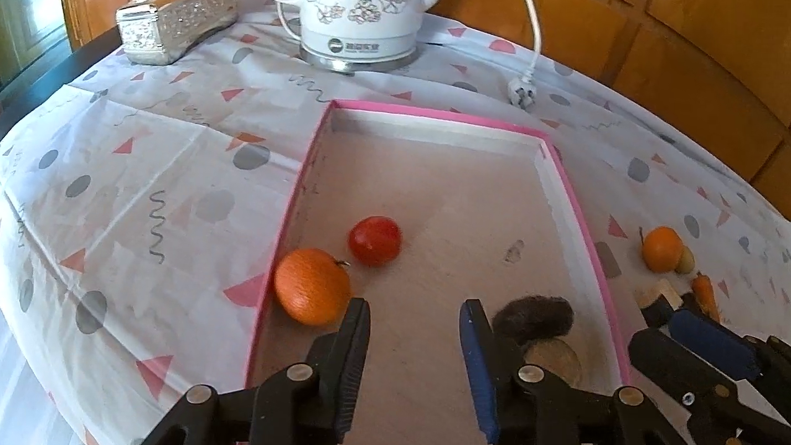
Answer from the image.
What gripper opening do I need for the red round fruit?
roughly 1.2 inches
What is the distance between the camera and the white kettle?
roughly 11.5 inches
How far from the camera would you say the red round fruit is?
roughly 7.3 inches
